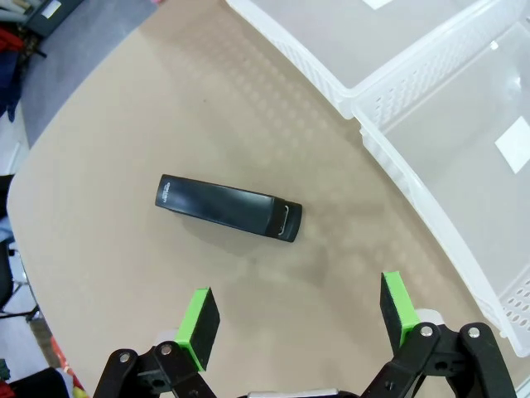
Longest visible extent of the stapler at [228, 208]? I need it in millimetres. 120 millimetres.
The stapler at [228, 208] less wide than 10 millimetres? No.
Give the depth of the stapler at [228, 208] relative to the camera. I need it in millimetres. 208 millimetres.
